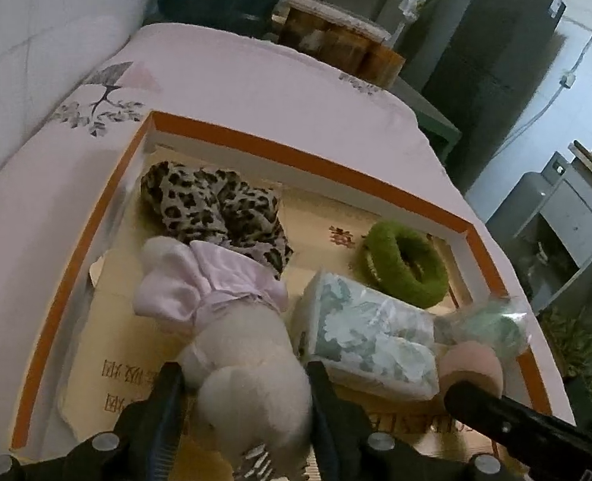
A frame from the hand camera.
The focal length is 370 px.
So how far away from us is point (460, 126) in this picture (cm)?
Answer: ~186.7 centimetres.
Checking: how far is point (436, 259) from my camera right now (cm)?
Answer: ~26.4 centimetres.
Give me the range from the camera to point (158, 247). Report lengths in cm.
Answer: ~13.3 centimetres.
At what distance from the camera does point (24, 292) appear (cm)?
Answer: ~13.6 centimetres.
